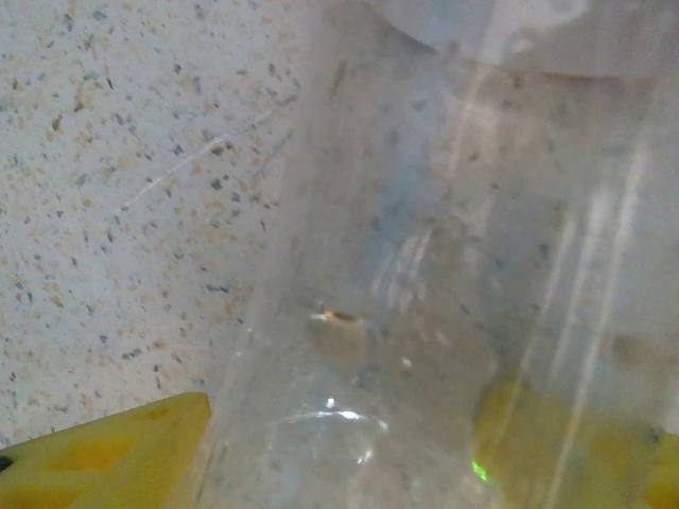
1. camera to point (504, 424) distance pls
In inches, please.
3.3
2. How far does point (51, 178) lie from the point of view of this shot? In inches, please.
4.6
3. What's the range from the camera to point (238, 216)? In inches, please.
4.0
4. Say the depth of point (268, 19). In inches, please.
3.8
5. distance camera point (557, 62)
In inches, please.
3.2
6. Could you work out the distance between point (410, 84) and point (520, 181)? In inches, please.
1.2
7. Quick one: depth of point (410, 84)? In inches, please.
3.5
